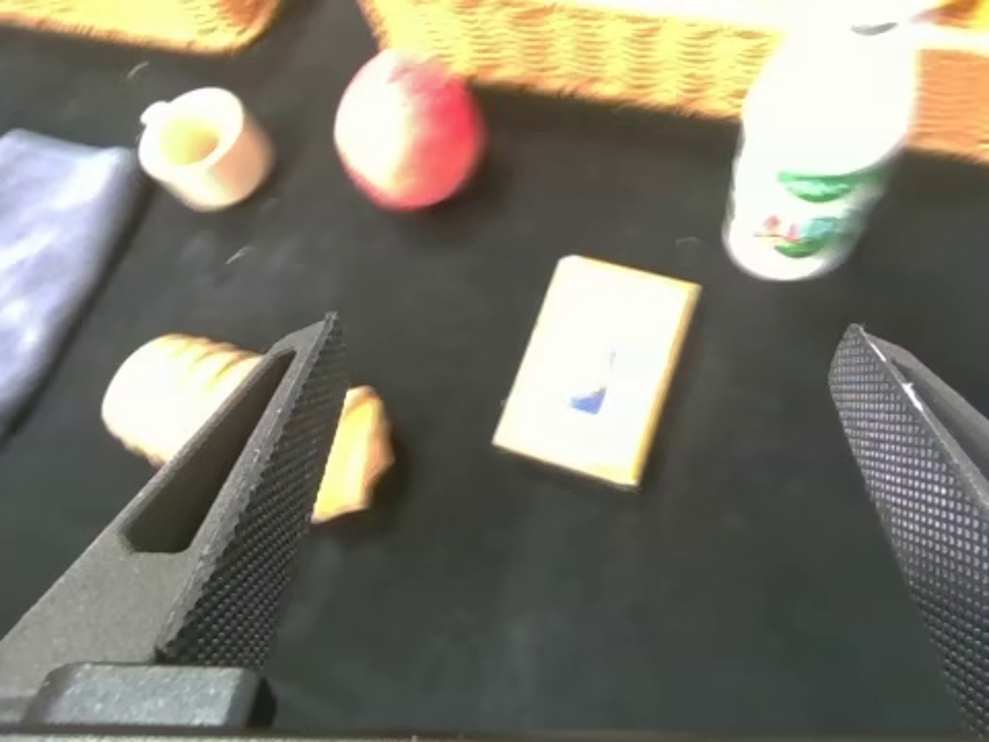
(1) Given a maximum jaw aperture of 14 centimeters, is the red apple narrow enough to be grasped between the jaws? Return a boolean.
Solution: true
(2) If the robot picked up the red apple, which horizontal direction would it need to carry it to reach the bottle?
Solution: right
(3) Destination is the red apple. Moving the bottle there: closer to the camera or farther from the camera?
Solution: farther
